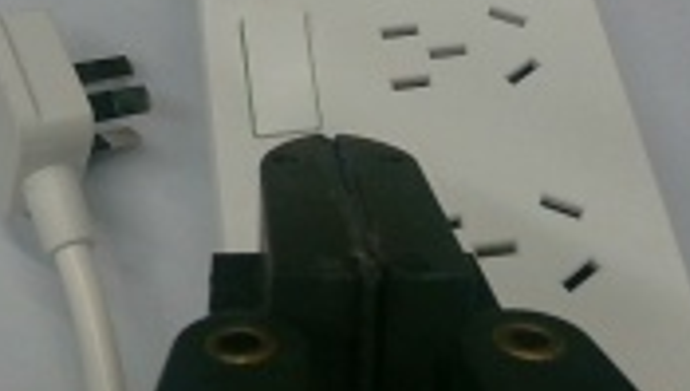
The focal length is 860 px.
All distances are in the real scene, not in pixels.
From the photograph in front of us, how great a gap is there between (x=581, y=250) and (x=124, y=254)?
9.4 cm

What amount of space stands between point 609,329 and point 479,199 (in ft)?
0.107

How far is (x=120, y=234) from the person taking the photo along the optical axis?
7.37 inches

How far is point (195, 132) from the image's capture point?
199mm

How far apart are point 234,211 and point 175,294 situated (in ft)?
0.093

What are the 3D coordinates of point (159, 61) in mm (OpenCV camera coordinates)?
(-46, -33, 206)

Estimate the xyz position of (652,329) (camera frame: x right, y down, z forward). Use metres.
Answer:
(0.054, 0.024, 0.159)

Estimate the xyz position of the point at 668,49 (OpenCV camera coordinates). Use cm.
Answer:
(7.6, -3.5, 21.1)

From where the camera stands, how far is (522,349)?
74mm

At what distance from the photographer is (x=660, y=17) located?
215 mm

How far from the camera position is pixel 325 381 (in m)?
0.079

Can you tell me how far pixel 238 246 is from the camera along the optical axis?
6.42 inches

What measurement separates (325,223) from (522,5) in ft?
0.385

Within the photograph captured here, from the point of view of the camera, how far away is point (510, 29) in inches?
7.23

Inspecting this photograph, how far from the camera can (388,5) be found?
7.28 inches

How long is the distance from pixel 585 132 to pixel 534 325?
0.351 ft

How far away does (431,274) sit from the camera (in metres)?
0.076
